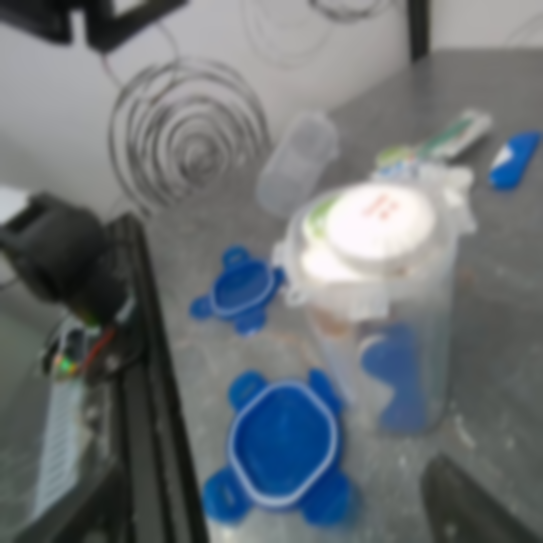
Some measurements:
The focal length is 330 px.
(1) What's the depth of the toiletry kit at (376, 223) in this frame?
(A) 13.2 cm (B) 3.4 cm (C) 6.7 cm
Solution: (A)
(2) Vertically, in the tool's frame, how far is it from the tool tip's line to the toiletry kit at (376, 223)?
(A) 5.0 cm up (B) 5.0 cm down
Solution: (A)
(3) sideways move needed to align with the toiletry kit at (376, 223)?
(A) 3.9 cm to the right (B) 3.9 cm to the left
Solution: (A)
